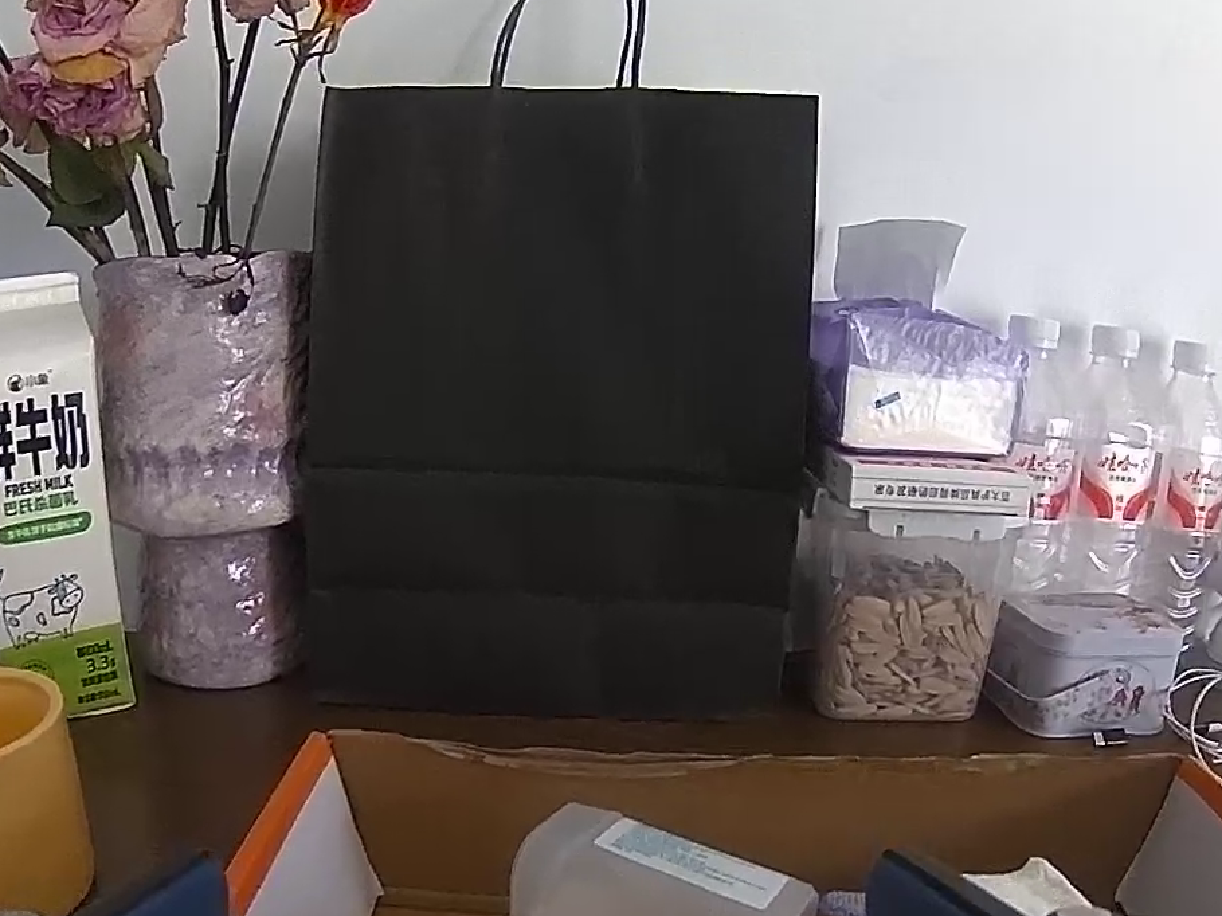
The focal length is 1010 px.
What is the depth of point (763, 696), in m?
0.523
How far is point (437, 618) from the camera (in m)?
0.524
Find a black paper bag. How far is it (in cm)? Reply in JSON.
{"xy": [557, 298], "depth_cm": 47.7}
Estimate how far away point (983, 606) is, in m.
0.506
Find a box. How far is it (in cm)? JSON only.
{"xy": [28, 378], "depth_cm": 43.6}
